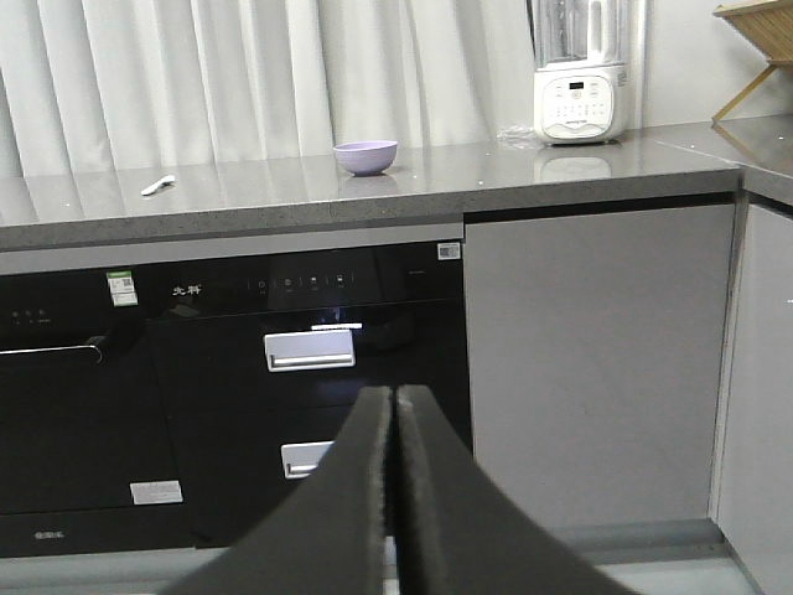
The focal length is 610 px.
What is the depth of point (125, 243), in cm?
105.8
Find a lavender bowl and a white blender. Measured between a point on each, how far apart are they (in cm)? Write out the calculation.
Lavender bowl: pixel (364, 158), depth ≈ 121.9 cm
White blender: pixel (579, 36), depth ≈ 139.2 cm
Difference across the image ≈ 56.6 cm
Depth difference = 139.2 - 121.9 = 17.3 cm
Straight-line distance = √(difference across the image² + depth difference²) = √(56.6² + 17.3²) = 59.2 cm
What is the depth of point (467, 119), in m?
1.623
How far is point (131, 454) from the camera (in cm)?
120.2
